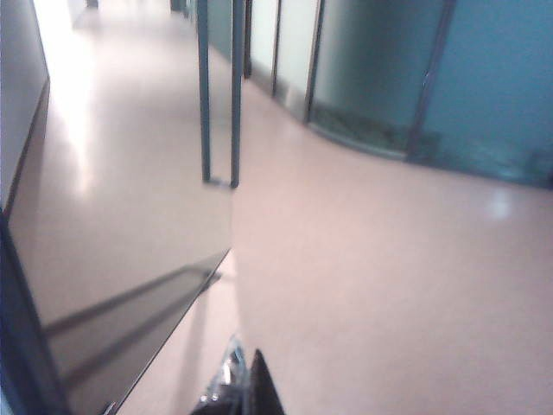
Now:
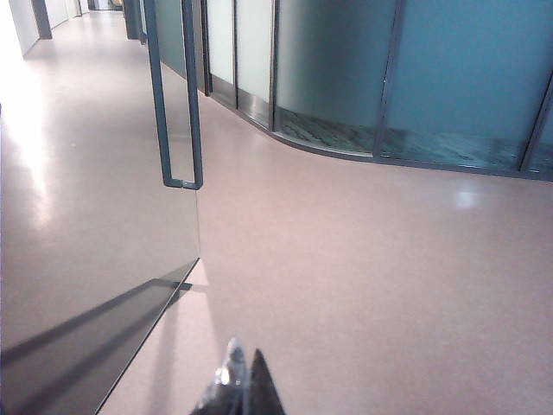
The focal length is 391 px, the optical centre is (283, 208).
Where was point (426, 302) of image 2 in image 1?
[444, 312]
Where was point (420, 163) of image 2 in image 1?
[454, 166]
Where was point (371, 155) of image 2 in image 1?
[405, 154]
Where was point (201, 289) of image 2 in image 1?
[231, 279]
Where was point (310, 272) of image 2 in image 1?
[334, 272]
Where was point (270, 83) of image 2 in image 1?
[309, 74]
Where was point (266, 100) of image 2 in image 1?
[303, 91]
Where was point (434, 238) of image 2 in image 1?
[459, 247]
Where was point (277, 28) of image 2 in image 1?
[321, 20]
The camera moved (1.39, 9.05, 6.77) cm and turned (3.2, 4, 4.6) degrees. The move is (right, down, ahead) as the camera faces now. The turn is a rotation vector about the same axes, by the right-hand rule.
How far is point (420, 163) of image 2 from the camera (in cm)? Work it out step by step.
In image 1: (454, 166)
Lens distortion: small
Without the rotation = (454, 166) rotated by (-3.2, -4, -4.6) degrees = (419, 177)
Disparity in y = 177 - 163 = 14 px
Pixels from centre = 177 - 208 = -31 px
Depth = (focal length × move down - pixels from centre × move ahead) / disparity = (391 × 9.05 - (-31) × 6.77) / 14 = (3538.55 - (-209.87)) / 14 = 3748.42 / 14 = 267.7 cm
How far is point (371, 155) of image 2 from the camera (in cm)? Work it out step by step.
In image 1: (405, 154)
Lens distortion: small
Without the rotation = (405, 154) rotated by (-3.2, -4, -4.6) degrees = (371, 169)
Disparity in y = 169 - 155 = 14 px
Pixels from centre = 169 - 208 = -39 px
Depth = (focal length × move down - pixels from centre × move ahead) / disparity = (391 × 9.05 - (-39) × 6.77) / 14 = (3538.55 - (-264.03)) / 14 = 3802.58 / 14 = 271.6 cm
